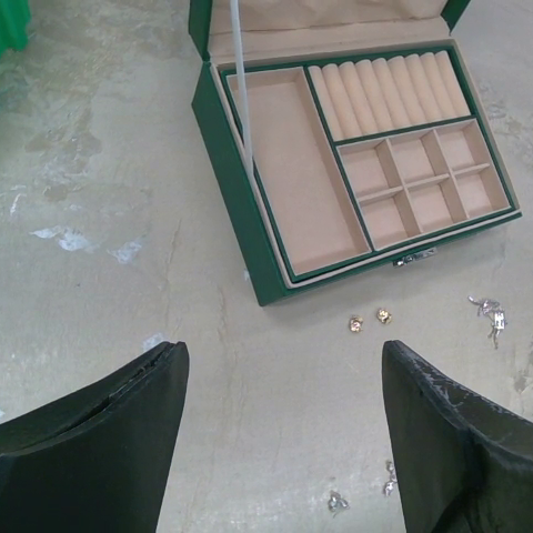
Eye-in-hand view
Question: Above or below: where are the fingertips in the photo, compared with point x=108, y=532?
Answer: above

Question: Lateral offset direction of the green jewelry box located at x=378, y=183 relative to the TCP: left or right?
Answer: right

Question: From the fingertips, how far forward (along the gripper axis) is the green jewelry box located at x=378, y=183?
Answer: 22.3 cm

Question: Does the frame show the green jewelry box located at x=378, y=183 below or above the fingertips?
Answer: above

